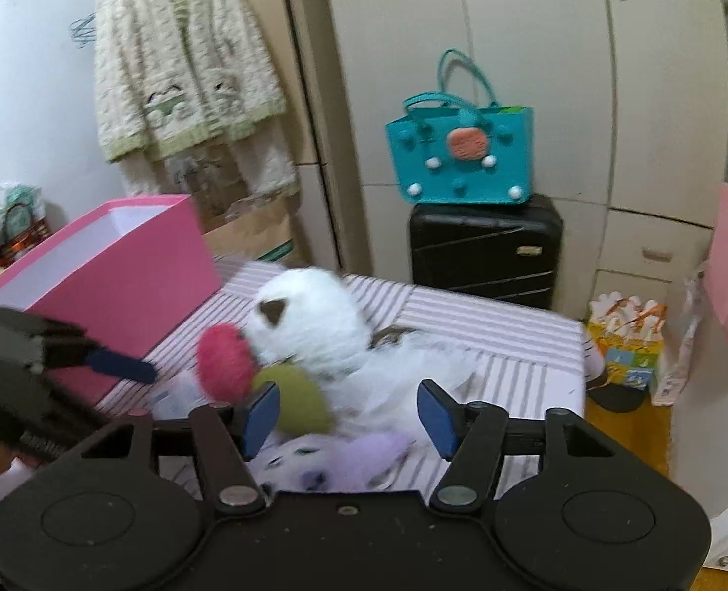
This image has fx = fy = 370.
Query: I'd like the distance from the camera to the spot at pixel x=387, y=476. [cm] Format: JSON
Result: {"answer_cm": 19.1}
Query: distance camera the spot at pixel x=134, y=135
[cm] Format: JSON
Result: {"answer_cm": 74.0}
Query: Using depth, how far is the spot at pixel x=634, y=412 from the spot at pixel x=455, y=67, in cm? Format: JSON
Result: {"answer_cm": 107.8}
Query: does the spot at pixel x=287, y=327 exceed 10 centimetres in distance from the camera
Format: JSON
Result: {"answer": true}
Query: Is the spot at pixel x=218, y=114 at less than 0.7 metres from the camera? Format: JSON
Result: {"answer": false}
